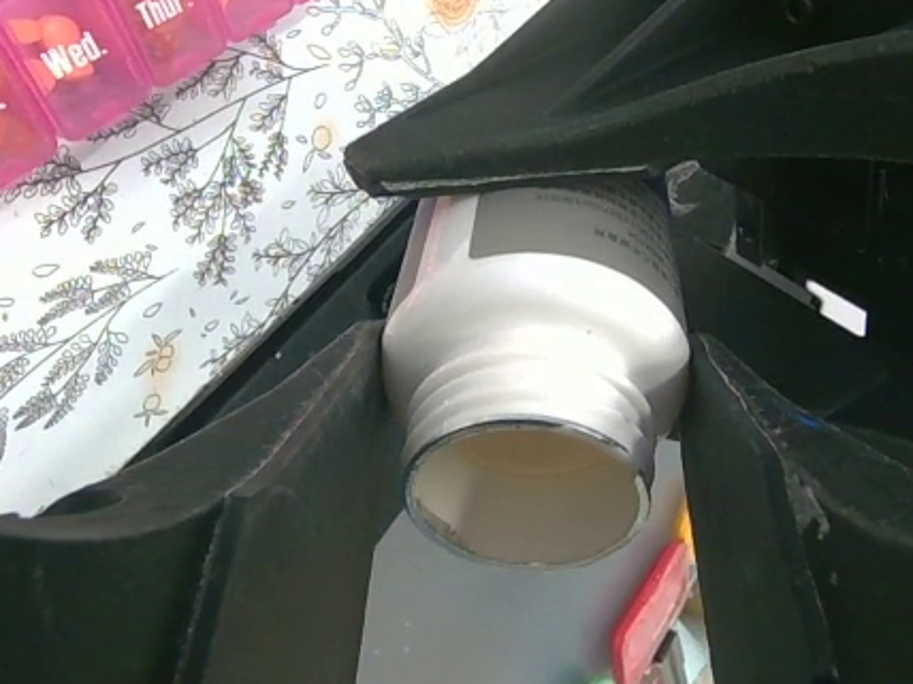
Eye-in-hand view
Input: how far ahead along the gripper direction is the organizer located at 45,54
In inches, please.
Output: 3.1 inches
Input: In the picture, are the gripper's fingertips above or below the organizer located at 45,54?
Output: below
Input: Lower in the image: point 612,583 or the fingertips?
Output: point 612,583
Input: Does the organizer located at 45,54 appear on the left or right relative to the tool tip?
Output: left
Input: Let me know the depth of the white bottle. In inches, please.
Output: 4.6 inches
